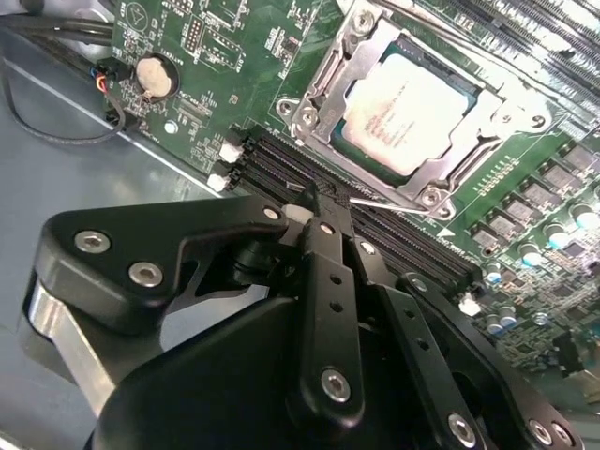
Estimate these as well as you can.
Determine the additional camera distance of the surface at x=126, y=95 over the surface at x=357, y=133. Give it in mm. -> 36
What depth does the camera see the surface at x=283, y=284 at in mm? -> 105
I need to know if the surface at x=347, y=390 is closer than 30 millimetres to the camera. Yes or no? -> No
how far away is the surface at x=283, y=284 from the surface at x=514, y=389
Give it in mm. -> 62
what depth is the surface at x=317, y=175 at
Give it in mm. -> 194
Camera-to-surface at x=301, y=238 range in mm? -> 115
